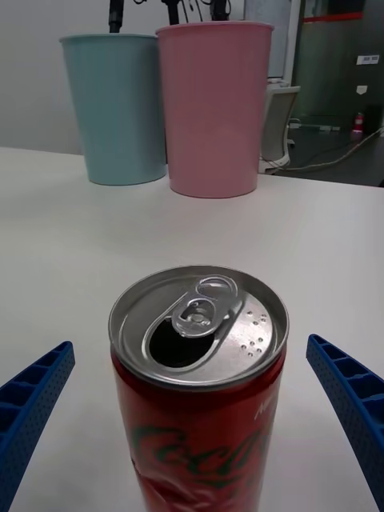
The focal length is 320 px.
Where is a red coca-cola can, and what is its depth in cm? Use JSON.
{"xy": [198, 376], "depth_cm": 7.4}
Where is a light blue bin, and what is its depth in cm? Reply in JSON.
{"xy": [116, 93], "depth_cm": 48.1}
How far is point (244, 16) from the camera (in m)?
2.949
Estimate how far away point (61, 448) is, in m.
0.160
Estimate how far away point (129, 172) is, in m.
0.544
